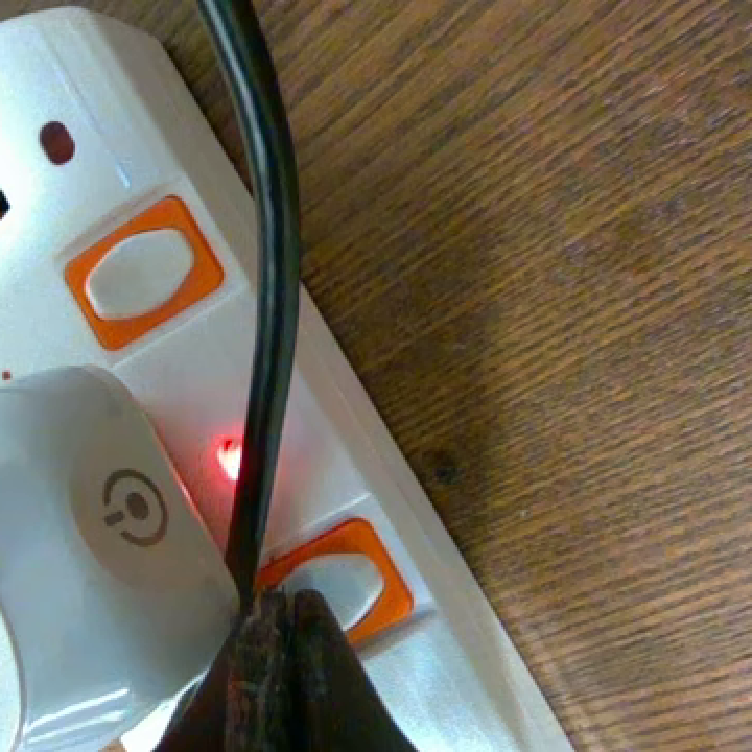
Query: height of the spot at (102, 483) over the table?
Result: 1.8 inches
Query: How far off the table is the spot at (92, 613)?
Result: 2.2 inches
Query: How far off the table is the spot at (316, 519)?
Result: 0.9 inches
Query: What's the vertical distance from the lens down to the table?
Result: 4.3 inches
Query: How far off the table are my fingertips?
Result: 1.2 inches
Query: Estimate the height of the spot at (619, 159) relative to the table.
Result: 0.0 inches
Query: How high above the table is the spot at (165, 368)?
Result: 1.0 inches
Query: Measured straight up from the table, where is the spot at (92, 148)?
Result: 1.0 inches
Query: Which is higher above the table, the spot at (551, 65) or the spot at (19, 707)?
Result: the spot at (19, 707)
